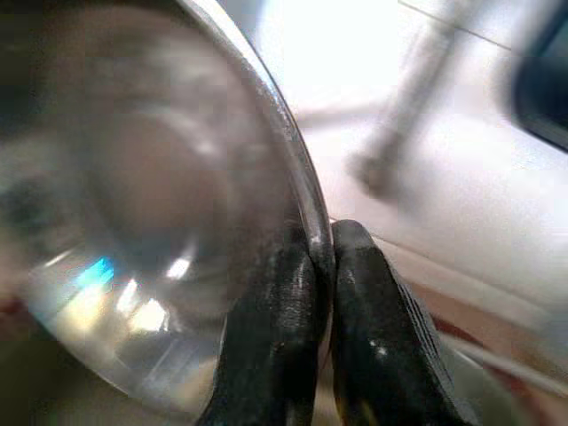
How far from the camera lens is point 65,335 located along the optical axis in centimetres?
17.0

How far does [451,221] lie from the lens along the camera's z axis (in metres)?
0.421

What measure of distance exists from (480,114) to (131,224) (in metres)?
0.363

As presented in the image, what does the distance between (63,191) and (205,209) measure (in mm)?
83

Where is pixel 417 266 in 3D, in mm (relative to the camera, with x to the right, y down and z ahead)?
(165, 72, 444)

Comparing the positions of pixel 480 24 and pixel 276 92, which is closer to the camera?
pixel 276 92

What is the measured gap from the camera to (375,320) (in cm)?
6.2

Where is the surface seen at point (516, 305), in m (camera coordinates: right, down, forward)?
(0.291, 0.122, 0.448)

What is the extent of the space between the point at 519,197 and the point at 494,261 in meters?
0.083

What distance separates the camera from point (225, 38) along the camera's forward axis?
2.62 inches

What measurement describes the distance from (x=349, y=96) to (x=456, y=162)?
141 millimetres

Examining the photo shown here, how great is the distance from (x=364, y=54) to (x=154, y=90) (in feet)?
0.982

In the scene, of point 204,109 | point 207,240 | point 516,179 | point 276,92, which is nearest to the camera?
point 276,92

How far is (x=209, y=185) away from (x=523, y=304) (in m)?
0.472

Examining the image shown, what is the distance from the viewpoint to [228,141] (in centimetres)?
11.7

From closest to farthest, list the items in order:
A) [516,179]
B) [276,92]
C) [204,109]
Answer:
[276,92], [204,109], [516,179]

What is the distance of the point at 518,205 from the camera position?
40.6 cm

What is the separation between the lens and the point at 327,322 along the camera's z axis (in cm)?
7.8

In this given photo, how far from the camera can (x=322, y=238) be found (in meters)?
0.078

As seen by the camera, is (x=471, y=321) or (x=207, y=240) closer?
(x=207, y=240)

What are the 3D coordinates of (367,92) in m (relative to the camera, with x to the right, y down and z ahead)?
(0.088, -0.123, 0.379)

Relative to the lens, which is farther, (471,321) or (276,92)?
(471,321)

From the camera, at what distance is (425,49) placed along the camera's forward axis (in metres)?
0.359
